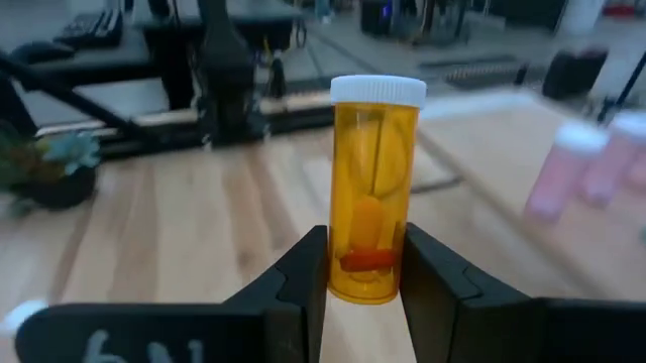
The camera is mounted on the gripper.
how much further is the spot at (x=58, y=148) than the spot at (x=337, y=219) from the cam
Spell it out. thirty-one centimetres
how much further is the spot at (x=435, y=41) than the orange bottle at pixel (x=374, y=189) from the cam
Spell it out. four hundred thirty centimetres
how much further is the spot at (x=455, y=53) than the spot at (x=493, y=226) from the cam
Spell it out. three hundred fifty-seven centimetres
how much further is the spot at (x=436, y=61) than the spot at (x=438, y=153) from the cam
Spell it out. three hundred forty-seven centimetres
